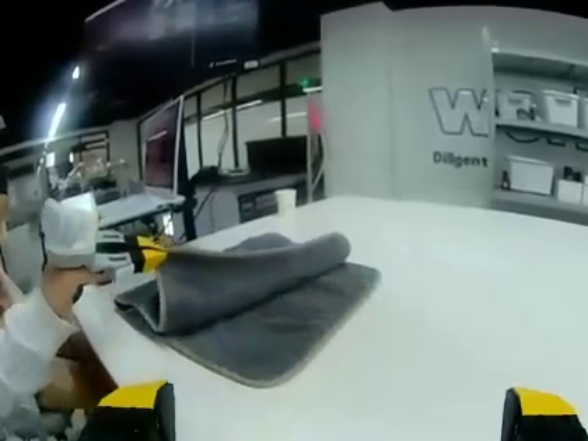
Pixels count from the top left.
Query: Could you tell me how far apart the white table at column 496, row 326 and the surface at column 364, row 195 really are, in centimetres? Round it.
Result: around 276 centimetres
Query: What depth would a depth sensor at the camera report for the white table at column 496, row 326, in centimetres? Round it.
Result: around 29 centimetres
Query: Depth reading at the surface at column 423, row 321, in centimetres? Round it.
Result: around 33 centimetres
